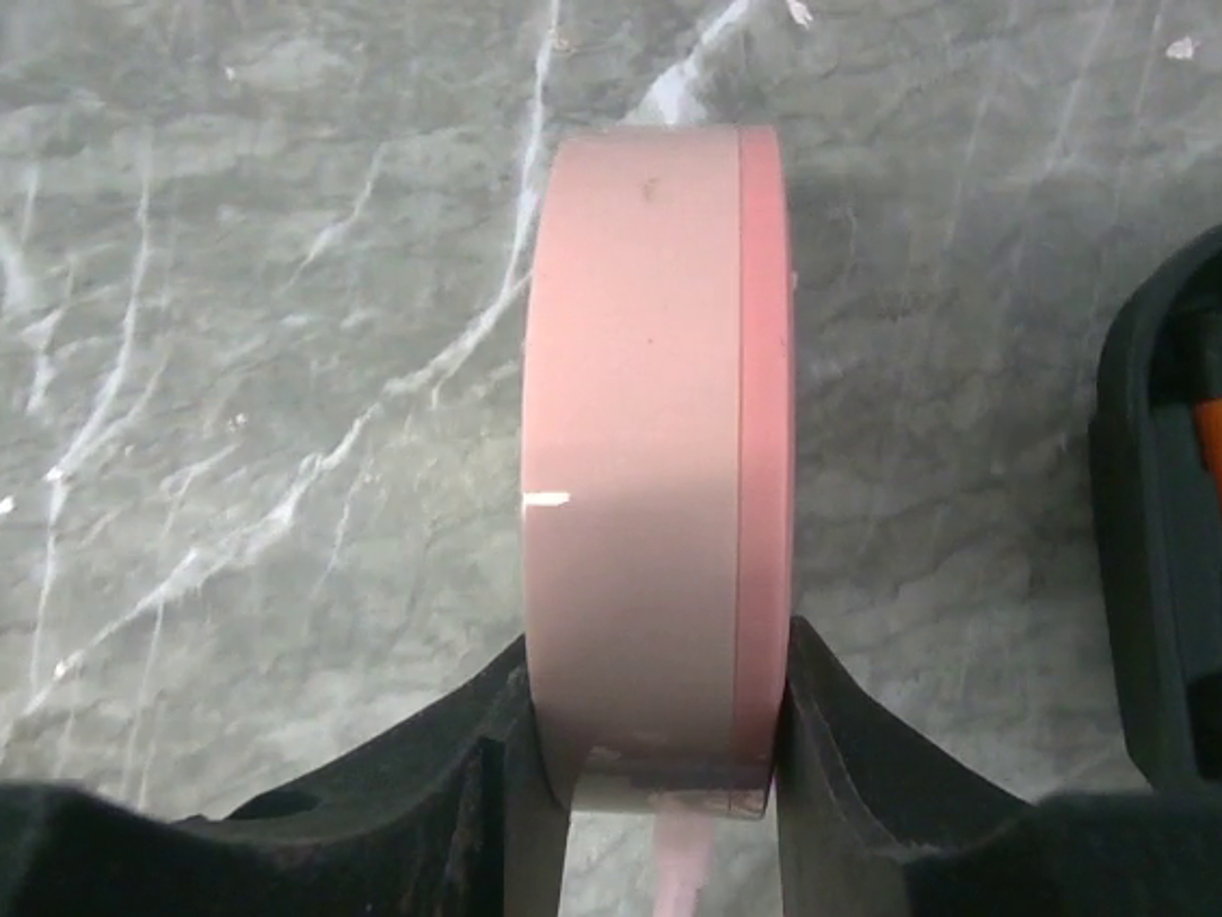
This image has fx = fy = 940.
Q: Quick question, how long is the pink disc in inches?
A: Maybe 3.4 inches.
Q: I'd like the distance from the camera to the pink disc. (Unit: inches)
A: 4.0 inches from the camera.
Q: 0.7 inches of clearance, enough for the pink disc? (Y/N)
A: N
